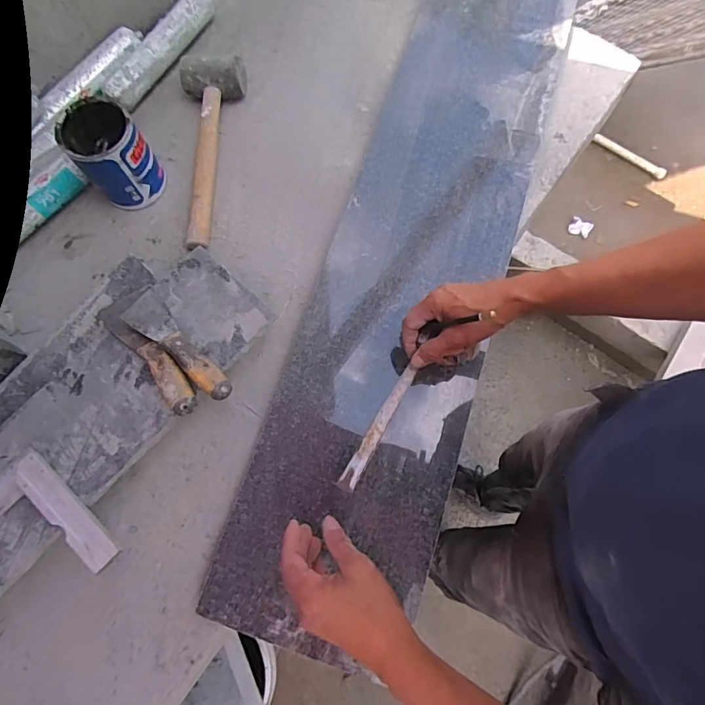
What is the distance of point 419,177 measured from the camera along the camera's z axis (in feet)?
2.291

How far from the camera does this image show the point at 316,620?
40.4cm

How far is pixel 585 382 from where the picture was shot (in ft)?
4.724

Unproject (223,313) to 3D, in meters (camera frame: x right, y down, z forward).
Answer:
(-0.168, -0.051, 0.582)

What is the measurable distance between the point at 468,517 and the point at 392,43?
117.8cm

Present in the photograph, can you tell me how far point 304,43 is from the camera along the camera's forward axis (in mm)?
811

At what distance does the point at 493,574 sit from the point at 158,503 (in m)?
0.457

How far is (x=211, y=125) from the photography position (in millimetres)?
713

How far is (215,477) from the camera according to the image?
604mm

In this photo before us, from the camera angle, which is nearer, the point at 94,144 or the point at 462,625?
the point at 94,144

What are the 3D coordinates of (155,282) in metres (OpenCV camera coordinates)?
(-0.264, -0.094, 0.597)

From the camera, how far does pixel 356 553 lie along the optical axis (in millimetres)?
434

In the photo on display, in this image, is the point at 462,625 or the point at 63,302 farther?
the point at 462,625

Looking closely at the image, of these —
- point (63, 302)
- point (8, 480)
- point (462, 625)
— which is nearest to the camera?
point (8, 480)

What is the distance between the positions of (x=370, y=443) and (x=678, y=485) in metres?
0.299

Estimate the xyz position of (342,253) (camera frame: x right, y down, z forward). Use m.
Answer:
(-0.015, -0.147, 0.663)

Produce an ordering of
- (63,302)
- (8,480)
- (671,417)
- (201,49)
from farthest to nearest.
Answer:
(201,49) → (63,302) → (8,480) → (671,417)

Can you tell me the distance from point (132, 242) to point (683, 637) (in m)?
0.771

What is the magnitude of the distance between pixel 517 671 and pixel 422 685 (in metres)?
1.099

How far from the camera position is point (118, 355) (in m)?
0.564

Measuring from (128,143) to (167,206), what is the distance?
0.113m

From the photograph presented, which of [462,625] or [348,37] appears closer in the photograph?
[348,37]

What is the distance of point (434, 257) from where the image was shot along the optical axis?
0.664m
